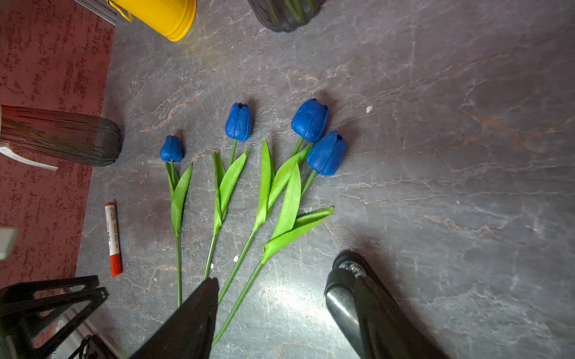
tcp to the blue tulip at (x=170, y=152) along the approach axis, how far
24.2 cm
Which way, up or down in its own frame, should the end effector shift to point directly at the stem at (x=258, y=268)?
down
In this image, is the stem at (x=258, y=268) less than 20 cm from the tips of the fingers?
yep
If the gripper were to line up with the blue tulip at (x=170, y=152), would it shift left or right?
left
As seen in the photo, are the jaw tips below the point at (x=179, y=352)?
nope
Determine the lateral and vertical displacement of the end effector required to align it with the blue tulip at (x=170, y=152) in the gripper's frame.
left: 18.4 cm and down: 2.6 cm
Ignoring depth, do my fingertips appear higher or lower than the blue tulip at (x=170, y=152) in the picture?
lower
